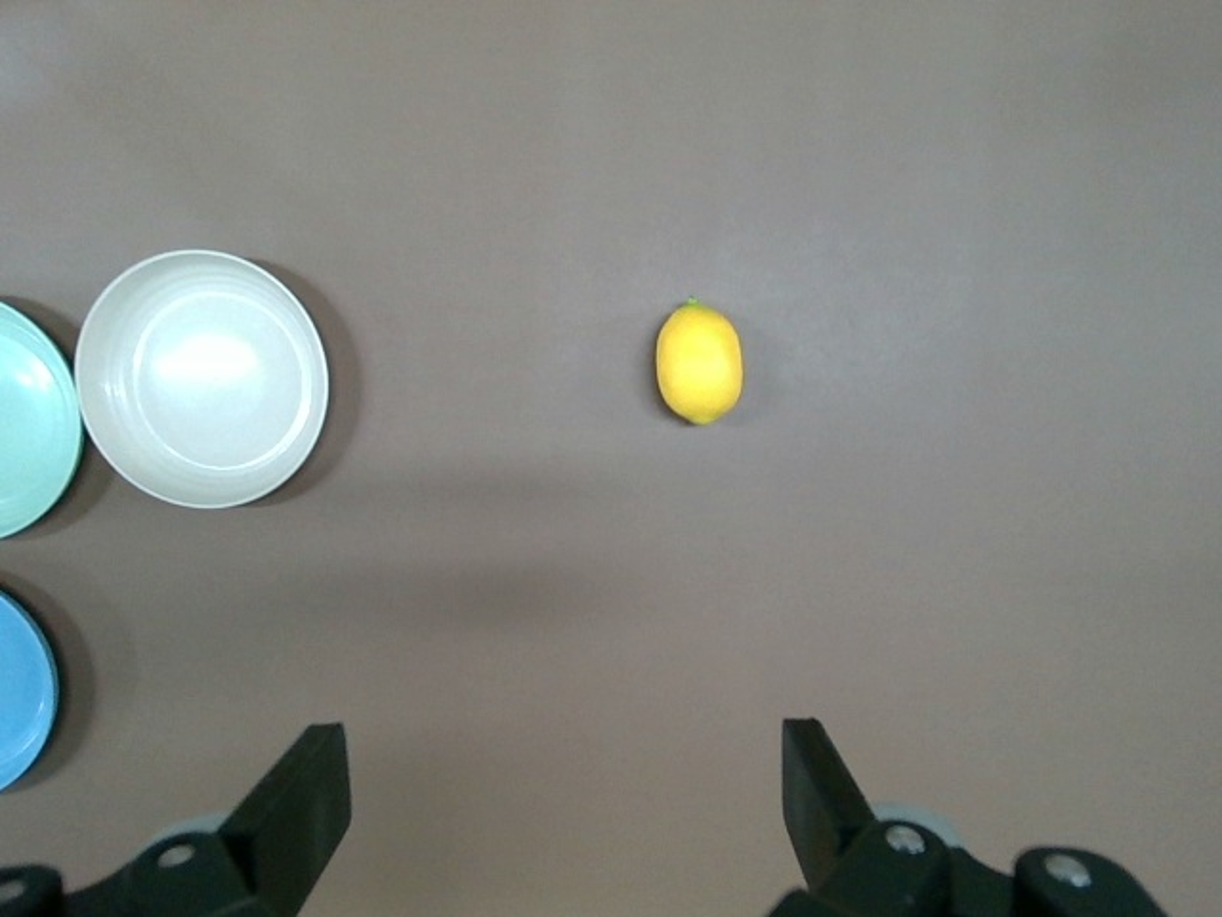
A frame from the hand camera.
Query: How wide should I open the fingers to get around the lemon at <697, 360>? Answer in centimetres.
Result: 6.2
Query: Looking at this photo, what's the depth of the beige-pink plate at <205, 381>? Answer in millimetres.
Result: 574
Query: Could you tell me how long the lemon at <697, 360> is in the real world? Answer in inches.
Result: 3.4
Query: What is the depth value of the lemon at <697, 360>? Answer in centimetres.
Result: 51.4
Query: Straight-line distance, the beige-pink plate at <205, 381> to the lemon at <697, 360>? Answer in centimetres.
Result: 38.3
